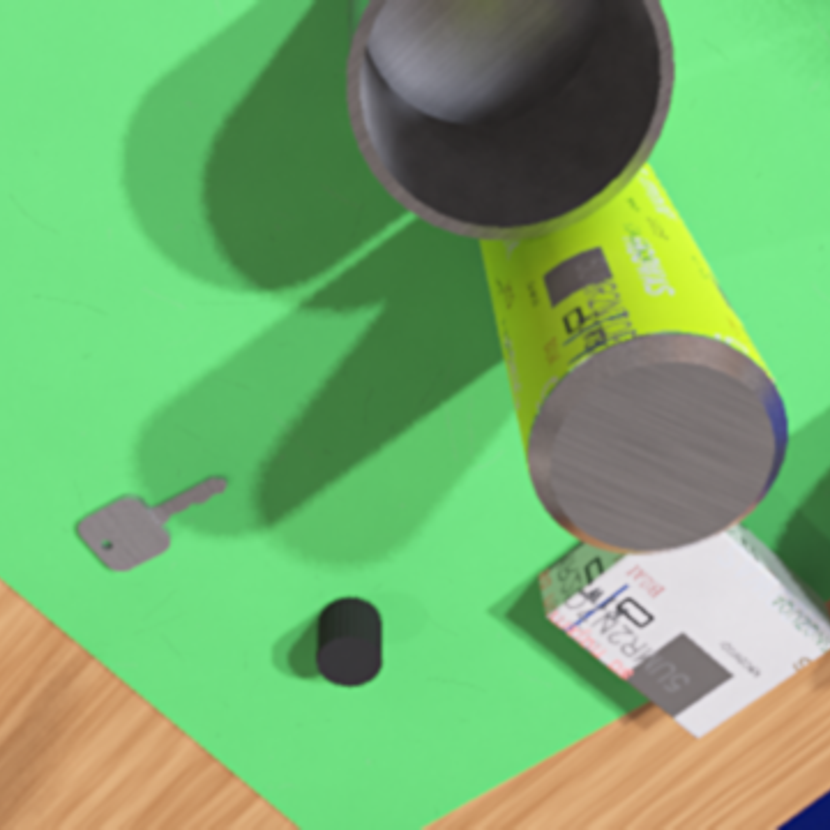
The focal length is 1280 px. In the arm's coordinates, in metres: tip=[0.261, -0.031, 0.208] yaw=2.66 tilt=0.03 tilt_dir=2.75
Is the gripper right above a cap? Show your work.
Cap: pixel (349, 642)
Going straight down, the gripper lands at: (371, 47)
Gap right in the image: about -0.008 m
Gap up in the image: about -0.192 m
Image right, in the arm's axes = (cos(yaw), sin(yaw)) = (cos(2.66), sin(2.66)) = (-0.886, 0.463)
Image up, in the arm's axes = (-sin(yaw), cos(yaw)) = (-0.463, -0.886)
Move = gap right * image right + gap up * image up = -0.008 * (-0.886, 0.463) + (-0.192) * (-0.463, -0.886) = (0.096, 0.166) m
Goal = tip + move = (0.261, -0.031) + (0.096, 0.166) = (0.357, 0.135) m
Distance to move = sqrt(0.096^2 + 0.166^2) = 0.192 m
Lined up (within 0.02 m)? 0.192 >= 0.02, so no
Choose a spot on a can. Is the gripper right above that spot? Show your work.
Can: pixel (635, 379)
Going straight down, the gripper lands at: (371, 47)
Gap right in the image: about 0.050 m
Gap up in the image: about -0.030 m
Image right, in the arm's axes = (cos(yaw), sin(yaw)) = (cos(2.66), sin(2.66)) = (-0.886, 0.463)
Image up, in the arm's axes = (-sin(yaw), cos(yaw)) = (-0.463, -0.886)
Move = gap right * image right + gap up * image up = 0.050 * (-0.886, 0.463) + (-0.030) * (-0.463, -0.886) = (-0.030, 0.050) m
Goal = tip + move = (0.261, -0.031) + (-0.030, 0.050) = (0.231, 0.019) m
Distance to move = sqrt((-0.030)^2 + 0.050^2) = 0.058 m
Lined up (within 0.02 m)? 0.058 >= 0.02, so no
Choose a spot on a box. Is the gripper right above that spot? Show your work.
Box: pixel (690, 621)
Going straight down, the gripper lands at: (371, 47)
Gap right in the image: about 0.103 m
Gap up in the image: about -0.183 m
Image right, in the arm's axes = (cos(yaw), sin(yaw)) = (cos(2.66), sin(2.66)) = (-0.886, 0.463)
Image up, in the arm's axes = (-sin(yaw), cos(yaw)) = (-0.463, -0.886)
Move = gap right * image right + gap up * image up = 0.103 * (-0.886, 0.463) + (-0.183) * (-0.463, -0.886) = (-0.007, 0.210) m
Goal = tip + move = (0.261, -0.031) + (-0.007, 0.210) = (0.254, 0.179) m
Distance to move = sqrt((-0.007)^2 + 0.210^2) = 0.210 m
Lined up (within 0.02 m)? 0.210 >= 0.02, so no
